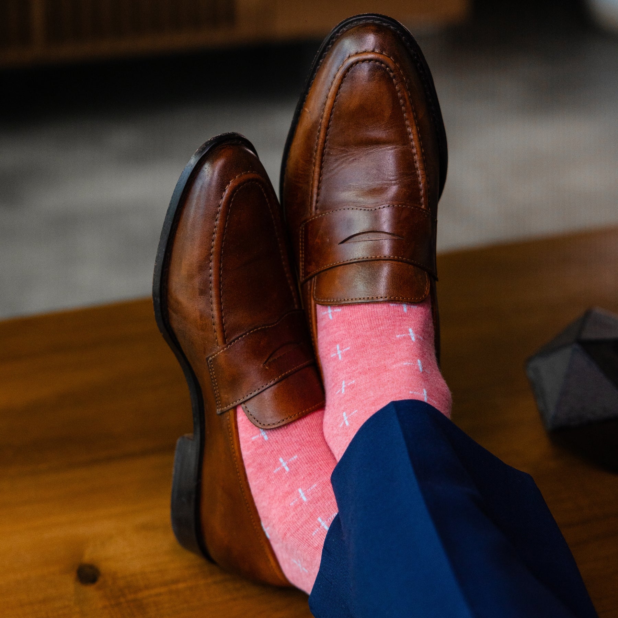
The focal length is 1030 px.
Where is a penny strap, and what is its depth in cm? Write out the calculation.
Position in the image: (367, 237)
Edge pixels: (301, 243), (434, 232)
Size in pixels = √((434 - 301)² + (243 - 232)²) = 133 px
Physical size ≈ 8.7 cm
Distance from the camera = focal length × physical size / size in pixels = 1030 × 8.7 / 133 = 67.4 cm
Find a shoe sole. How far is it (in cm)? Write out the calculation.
Position in the image: (196, 438)
Edge pixels: (186, 547), (202, 145)
Size in pixels = √((202 - 186)² + (547 - 145)²) = 402 px
Physical size ≈ 24.4 cm
Distance from the camera = focal length × physical size / size in pixels = 1030 × 24.4 / 402 = 62.5 cm
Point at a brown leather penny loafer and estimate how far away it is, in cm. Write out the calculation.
Position in the image: (230, 343)
Edge pixels: (227, 133), (236, 572)
Size in pixels = √((236 - 227)² + (572 - 133)²) = 439 px
Physical size ≈ 26.9 cm
Distance from the camera = focal length × physical size / size in pixels = 1030 × 26.9 / 439 = 63.1 cm
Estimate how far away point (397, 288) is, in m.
0.654
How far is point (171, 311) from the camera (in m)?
0.636
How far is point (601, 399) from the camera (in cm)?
64.5
